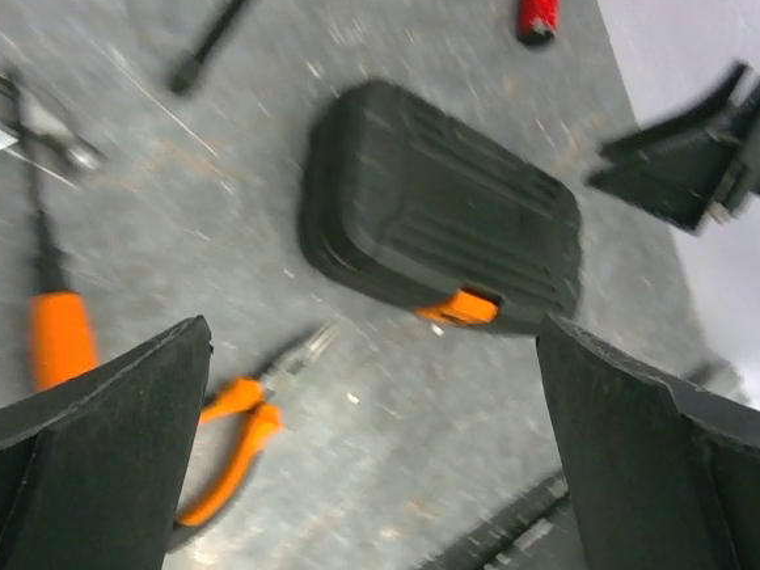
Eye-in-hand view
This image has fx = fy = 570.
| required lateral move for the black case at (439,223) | Right |
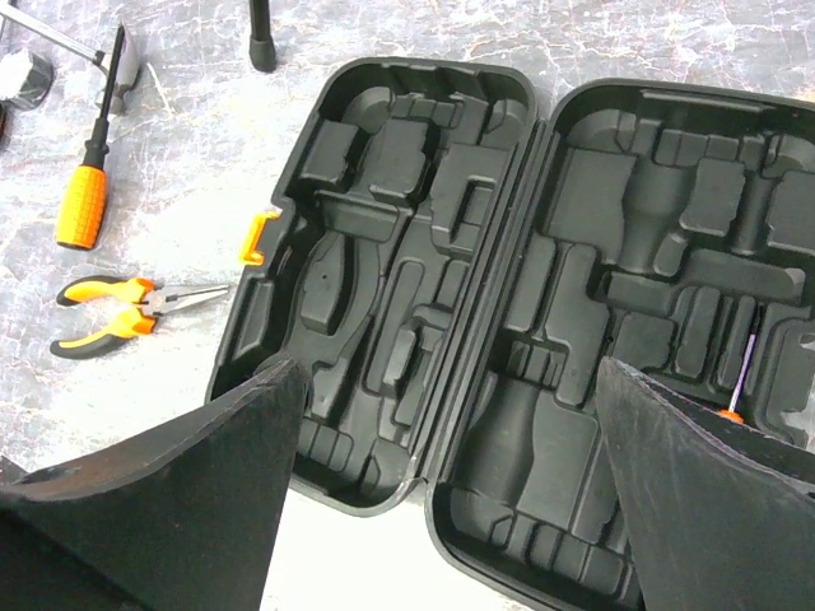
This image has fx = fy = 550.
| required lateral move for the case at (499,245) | Right |
